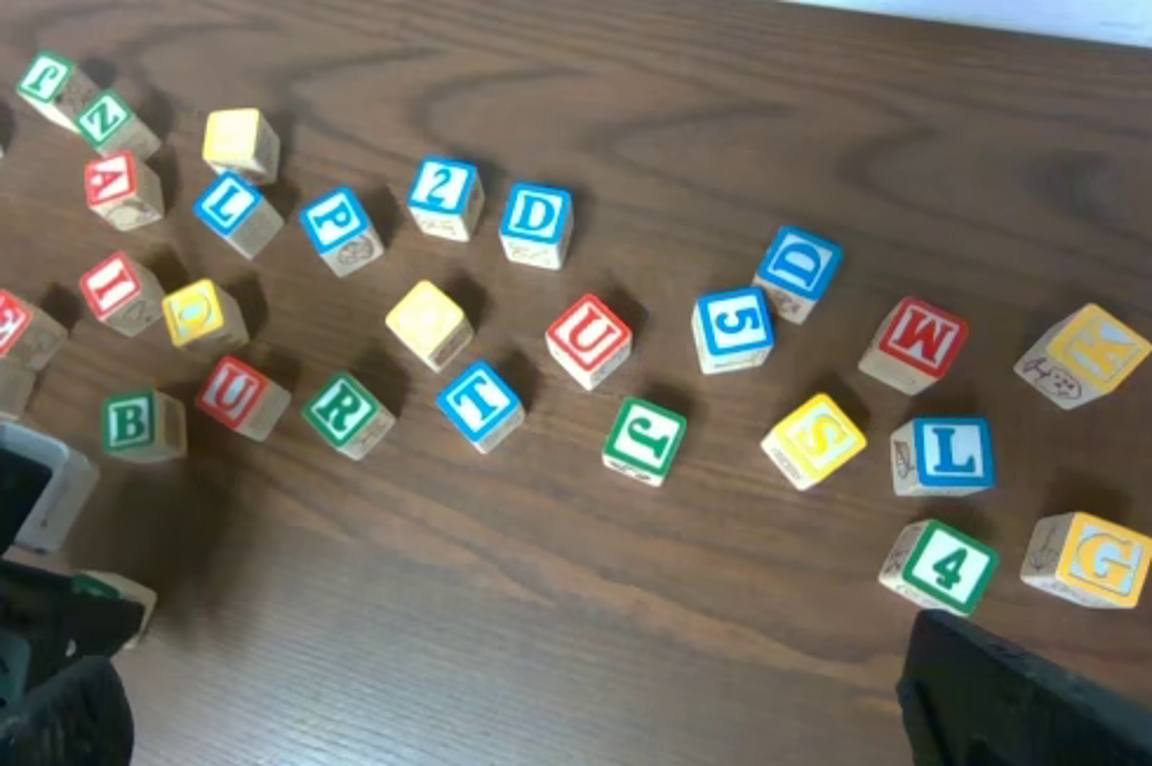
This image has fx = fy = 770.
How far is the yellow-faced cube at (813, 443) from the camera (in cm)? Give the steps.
Real size ≈ 3.0 cm
Edge pixels: (790, 414), (834, 469)
Size in pixels = sqrt((834 - 790)^2 + (469 - 414)^2) = 70 px
Depth = focal length * real size / size in pixels = 770 * 3.0 / 70 = 33.0 cm
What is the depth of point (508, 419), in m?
0.363
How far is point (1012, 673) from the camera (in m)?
0.075
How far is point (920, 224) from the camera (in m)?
0.378
